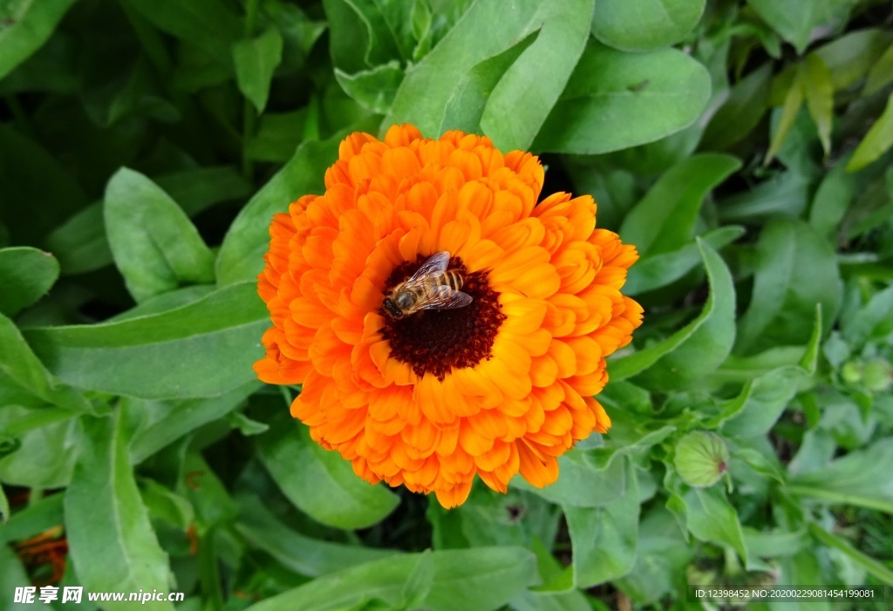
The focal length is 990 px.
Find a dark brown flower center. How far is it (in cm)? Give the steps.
Pixel: (444, 327)
Opposite edges: (391, 343), (500, 307)
Span in pixels = √((500 - 391)² + (343 - 307)²) = 115 px
Physical span ≈ 1.9 cm
Distance from the camera = focal length × physical span / span in pixels = 990 × 1.9 / 115 = 16.4 cm
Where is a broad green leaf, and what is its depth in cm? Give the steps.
Pixel: (161, 348)
Opposite edges: (45, 364), (262, 334)
Span in pixels = √((262 - 45)² + (364 - 334)²) = 219 px
Physical span ≈ 3.5 cm
Distance from the camera = focal length × physical span / span in pixels = 990 × 3.5 / 219 = 15.8 cm
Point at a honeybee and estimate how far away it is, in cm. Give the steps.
Pixel: (428, 289)
Opposite edges: (383, 307), (461, 275)
Span in pixels = √((461 - 383)² + (307 - 275)²) = 84 px
Physical span ≈ 1.3 cm
Distance from the camera = focal length × physical span / span in pixels = 990 × 1.3 / 84 = 15.3 cm
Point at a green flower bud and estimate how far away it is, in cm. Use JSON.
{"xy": [701, 458], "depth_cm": 16.5}
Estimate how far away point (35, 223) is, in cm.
21.3
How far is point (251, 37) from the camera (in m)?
0.190
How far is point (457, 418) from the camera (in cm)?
14.3
